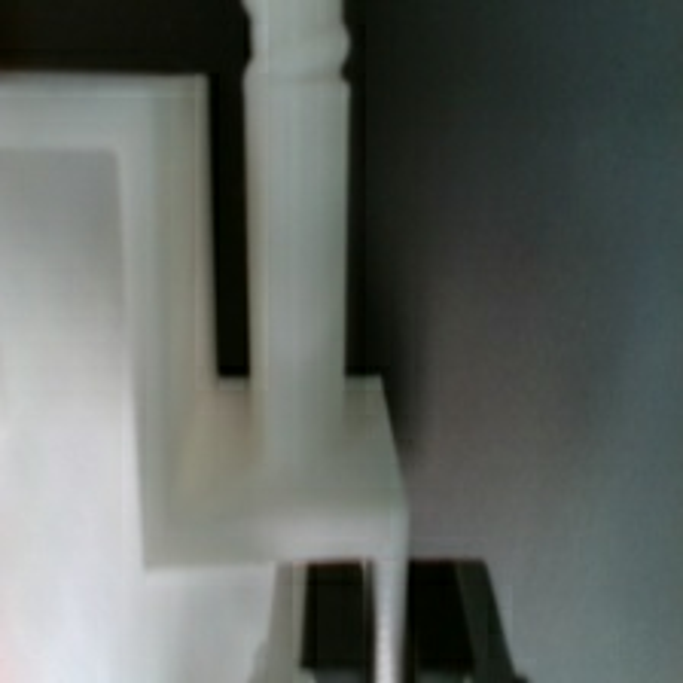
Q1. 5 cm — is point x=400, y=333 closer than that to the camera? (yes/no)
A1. no

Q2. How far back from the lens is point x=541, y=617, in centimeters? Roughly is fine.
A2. 11 cm from the camera.

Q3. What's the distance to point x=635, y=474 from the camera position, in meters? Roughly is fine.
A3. 0.10 m or so.

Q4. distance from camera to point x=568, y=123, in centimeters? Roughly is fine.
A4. It's 9 cm away.

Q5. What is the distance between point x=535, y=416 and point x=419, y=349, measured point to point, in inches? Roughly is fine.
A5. 1 in or so.

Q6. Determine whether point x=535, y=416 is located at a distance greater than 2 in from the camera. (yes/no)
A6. yes

